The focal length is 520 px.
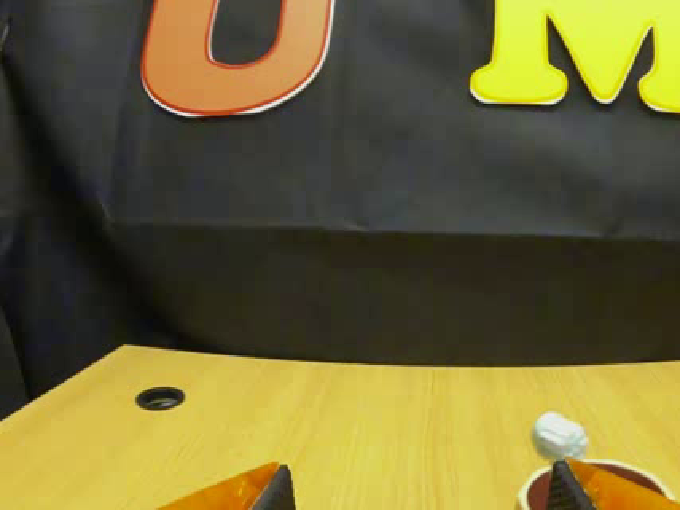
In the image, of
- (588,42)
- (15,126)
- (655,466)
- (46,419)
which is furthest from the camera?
(15,126)

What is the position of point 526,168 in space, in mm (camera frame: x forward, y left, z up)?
(538, -206, 113)

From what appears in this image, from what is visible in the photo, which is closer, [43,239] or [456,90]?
[456,90]

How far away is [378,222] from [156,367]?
0.326m

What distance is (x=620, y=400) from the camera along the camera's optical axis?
17.53 inches

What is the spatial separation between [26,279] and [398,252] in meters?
0.556

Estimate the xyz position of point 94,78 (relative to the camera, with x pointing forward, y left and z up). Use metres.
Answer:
(0.617, 0.351, 0.275)

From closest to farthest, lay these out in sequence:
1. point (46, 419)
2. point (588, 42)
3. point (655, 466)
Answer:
point (655, 466) < point (46, 419) < point (588, 42)

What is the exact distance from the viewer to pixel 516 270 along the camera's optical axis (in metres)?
0.552

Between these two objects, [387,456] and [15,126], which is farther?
[15,126]

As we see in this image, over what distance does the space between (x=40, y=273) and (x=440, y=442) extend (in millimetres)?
620

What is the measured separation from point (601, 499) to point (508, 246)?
464 mm

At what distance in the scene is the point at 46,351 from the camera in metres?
0.693

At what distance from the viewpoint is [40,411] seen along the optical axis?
0.434 m

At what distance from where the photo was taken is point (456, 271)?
56.7 centimetres

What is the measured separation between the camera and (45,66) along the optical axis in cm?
60.4

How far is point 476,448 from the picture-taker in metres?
0.390

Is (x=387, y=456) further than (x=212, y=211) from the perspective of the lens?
No

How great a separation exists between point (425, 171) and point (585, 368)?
32.5cm

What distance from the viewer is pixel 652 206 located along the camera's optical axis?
20.05 inches

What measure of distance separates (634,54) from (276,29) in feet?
1.454

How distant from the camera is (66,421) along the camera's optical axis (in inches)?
16.63

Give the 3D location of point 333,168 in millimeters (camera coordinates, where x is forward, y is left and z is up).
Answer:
(581, 9, 113)
